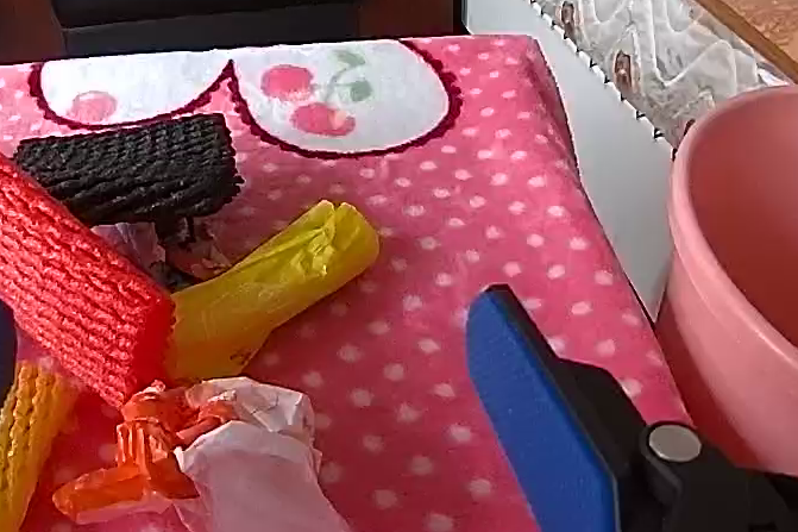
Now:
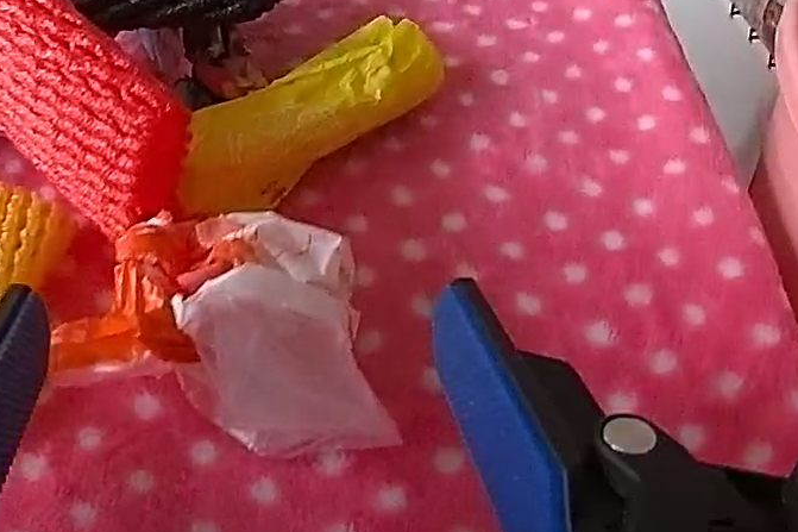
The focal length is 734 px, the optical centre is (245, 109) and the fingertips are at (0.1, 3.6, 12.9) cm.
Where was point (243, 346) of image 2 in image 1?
[234, 483]
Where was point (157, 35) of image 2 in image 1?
[134, 226]
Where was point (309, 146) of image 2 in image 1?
[269, 318]
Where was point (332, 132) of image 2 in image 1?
[287, 305]
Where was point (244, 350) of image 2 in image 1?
[235, 486]
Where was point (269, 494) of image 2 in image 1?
out of view
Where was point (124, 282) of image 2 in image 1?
[132, 439]
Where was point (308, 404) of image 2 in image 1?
[288, 523]
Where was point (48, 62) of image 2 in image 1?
[53, 261]
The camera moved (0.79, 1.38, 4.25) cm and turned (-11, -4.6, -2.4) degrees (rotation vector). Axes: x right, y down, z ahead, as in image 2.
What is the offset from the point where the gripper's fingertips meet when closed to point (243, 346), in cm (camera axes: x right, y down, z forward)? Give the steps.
Match in image 1: (234, 483)
Lens distortion: too large to triangulate
Estimated depth ≈ 13.6 cm
Right of the camera ≈ 0.0 cm
Down from the camera ≈ 4.6 cm
Offset = (right, down, depth) - fingertips = (0.0, 4.6, 13.6) - (0.1, 3.6, 12.9) = (-0.1, 1.0, 0.7) cm
If I closed now, would that point be between the fingertips? maybe
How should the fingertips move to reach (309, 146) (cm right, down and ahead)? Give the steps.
Match in image 1: (269, 318)
Lens distortion: too large to triangulate
Estimated depth ≈ 20.8 cm
Right of the camera = (x - centre x) · depth / focal length = (309 - 245) · 20.8 / 734 = 1.8 cm
Down from the camera = (y - centre y) · depth / focal length = (146 - 109) · 20.8 / 734 = 1.0 cm
Offset = (right, down, depth) - fingertips = (1.8, 1.0, 20.8) - (0.1, 3.6, 12.9) = (1.7, -2.6, 7.9) cm
If I closed now, would that point be between the fingertips? no
